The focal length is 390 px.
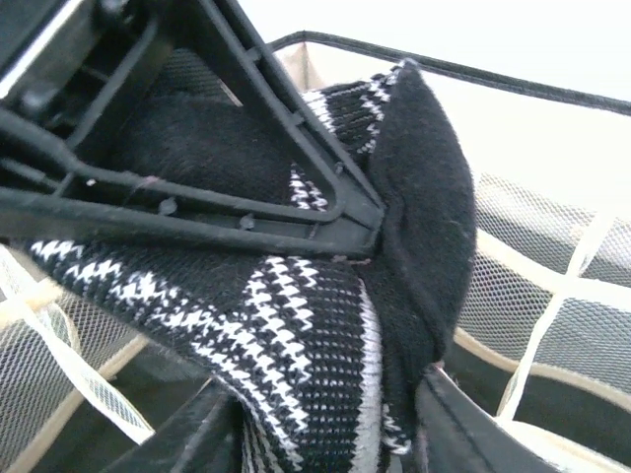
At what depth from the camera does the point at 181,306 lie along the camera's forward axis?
0.066m

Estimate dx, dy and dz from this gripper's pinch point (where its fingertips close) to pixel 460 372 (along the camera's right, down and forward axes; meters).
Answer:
(0.071, 0.035, 0.102)

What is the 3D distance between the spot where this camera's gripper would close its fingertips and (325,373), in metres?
0.025

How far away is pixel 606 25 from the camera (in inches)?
10.08

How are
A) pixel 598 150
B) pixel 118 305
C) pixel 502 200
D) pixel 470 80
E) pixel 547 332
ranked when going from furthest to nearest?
pixel 502 200, pixel 470 80, pixel 598 150, pixel 547 332, pixel 118 305

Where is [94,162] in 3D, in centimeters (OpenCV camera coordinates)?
(-3.8, -1.3, 6.5)

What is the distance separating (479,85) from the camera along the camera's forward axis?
0.766 ft

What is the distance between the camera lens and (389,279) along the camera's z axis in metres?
0.084

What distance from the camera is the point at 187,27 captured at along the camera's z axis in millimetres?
74

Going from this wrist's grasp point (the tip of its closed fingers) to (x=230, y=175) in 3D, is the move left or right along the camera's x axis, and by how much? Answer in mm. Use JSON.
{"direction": "left", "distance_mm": 20}

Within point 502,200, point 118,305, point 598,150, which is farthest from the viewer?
point 502,200

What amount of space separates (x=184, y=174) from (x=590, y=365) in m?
0.179

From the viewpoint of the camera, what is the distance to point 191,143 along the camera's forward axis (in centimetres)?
7.6

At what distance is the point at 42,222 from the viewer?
5.3cm

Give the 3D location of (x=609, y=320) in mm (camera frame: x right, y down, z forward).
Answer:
(106, 31, 139)

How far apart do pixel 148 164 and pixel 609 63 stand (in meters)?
0.323

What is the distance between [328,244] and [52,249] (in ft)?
0.159

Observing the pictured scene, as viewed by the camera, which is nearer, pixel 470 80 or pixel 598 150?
pixel 598 150

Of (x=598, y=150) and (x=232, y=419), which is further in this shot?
(x=598, y=150)

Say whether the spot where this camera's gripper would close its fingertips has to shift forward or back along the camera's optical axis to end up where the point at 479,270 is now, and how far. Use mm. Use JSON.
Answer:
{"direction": "forward", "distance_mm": 71}

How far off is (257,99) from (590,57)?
0.977 feet

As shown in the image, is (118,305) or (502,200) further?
(502,200)

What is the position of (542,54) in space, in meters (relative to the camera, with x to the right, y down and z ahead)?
(0.167, -0.137, 0.285)

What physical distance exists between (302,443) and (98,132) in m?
0.065

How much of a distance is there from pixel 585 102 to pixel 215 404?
0.236 m

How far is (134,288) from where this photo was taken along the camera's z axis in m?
0.064

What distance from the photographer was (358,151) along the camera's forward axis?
0.298ft
